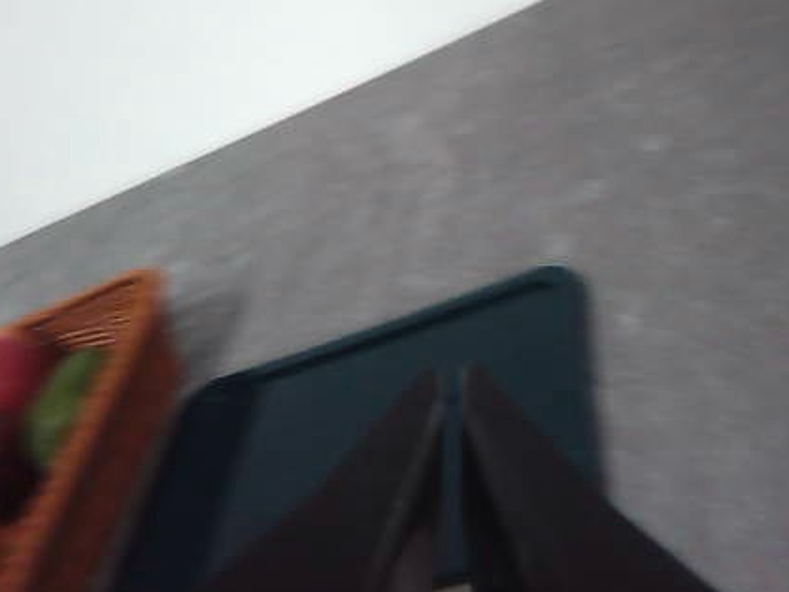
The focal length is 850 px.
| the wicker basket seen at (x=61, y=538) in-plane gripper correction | 19.4 centimeters to the left, then 24.6 centimeters down |
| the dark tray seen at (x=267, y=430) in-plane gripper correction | 9.9 centimeters to the left, then 22.0 centimeters down |
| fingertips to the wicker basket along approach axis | 23.4 centimeters |
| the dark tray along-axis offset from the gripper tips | 28.6 centimeters |
